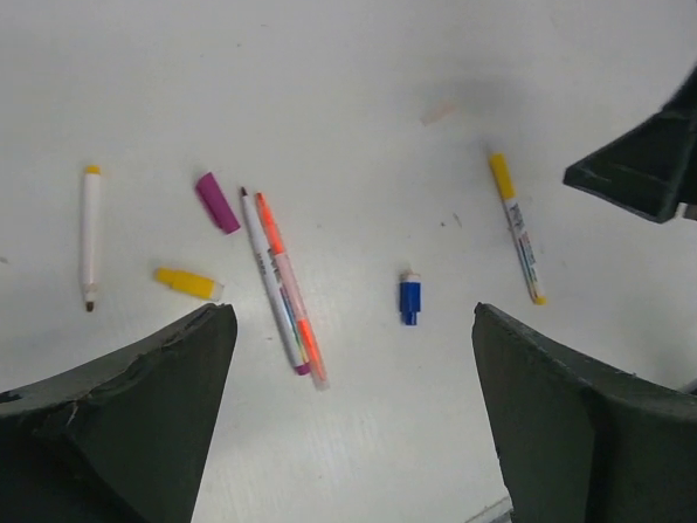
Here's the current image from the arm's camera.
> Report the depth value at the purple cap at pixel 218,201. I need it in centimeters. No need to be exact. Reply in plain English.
In camera coordinates, the purple cap at pixel 218,201 has a depth of 30 cm.
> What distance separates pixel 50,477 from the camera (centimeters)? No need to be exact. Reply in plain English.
From where the picture was taken, pixel 50,477 is about 6 cm away.
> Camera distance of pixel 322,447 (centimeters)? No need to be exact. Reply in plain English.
From the viewpoint of this photo, pixel 322,447 is 32 cm away.
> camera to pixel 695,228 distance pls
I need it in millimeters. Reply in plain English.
In this image, the depth of pixel 695,228 is roughly 534 mm.
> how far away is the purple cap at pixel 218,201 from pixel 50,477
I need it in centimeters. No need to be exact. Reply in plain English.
Pixel 50,477 and the purple cap at pixel 218,201 sit about 26 cm from each other.
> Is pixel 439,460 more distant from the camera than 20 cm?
Yes
